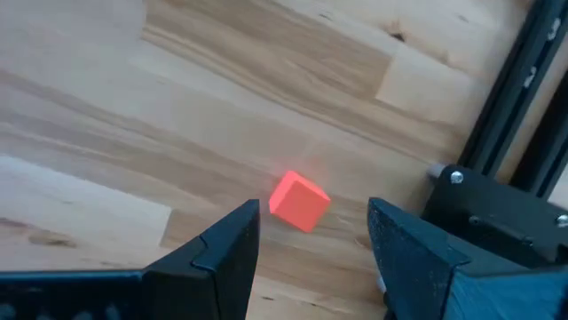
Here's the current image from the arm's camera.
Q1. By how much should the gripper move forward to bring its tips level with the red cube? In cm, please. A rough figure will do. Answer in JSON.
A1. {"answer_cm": 7}

